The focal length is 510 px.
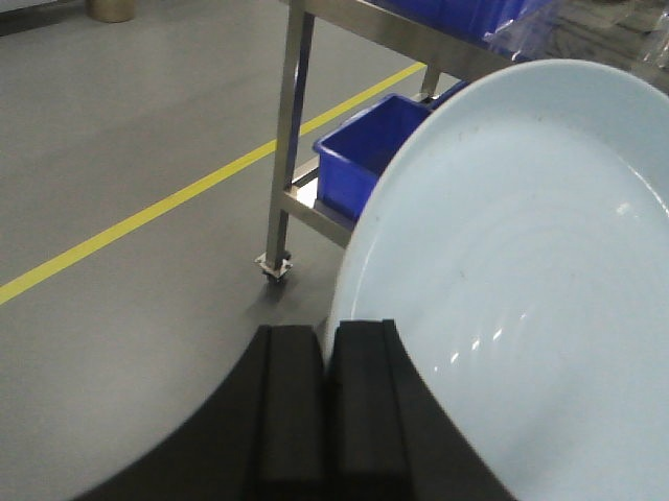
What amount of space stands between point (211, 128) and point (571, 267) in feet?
6.743

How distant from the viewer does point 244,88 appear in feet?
7.900

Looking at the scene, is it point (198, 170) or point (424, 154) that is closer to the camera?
point (424, 154)

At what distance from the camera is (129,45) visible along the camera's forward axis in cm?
256.0

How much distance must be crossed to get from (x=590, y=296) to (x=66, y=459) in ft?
3.881

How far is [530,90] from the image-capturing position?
0.160 m

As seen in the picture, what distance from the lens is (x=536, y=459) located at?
6.06 inches

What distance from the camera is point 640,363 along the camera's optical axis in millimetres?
173

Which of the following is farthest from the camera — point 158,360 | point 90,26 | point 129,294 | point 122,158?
point 90,26

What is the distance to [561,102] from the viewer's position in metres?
0.168

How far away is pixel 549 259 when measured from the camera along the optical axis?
0.167m

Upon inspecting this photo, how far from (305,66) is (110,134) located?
3.965ft

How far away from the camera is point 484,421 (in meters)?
0.150

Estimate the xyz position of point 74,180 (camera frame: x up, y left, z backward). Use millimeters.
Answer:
(168, 842, -1738)

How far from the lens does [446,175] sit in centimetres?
15.4

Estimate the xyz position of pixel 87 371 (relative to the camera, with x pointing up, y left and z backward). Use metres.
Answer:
(-0.334, 0.561, -1.221)

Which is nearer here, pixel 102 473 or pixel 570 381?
pixel 570 381

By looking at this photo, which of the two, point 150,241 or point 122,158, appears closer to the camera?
point 150,241

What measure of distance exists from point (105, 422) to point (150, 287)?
1.302 feet

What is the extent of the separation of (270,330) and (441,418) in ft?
0.140

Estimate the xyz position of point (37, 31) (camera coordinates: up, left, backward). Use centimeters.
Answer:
(96.3, 139.7, -250.2)

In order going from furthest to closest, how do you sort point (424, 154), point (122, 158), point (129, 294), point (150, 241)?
point (122, 158)
point (150, 241)
point (129, 294)
point (424, 154)

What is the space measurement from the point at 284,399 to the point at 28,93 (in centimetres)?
240.2
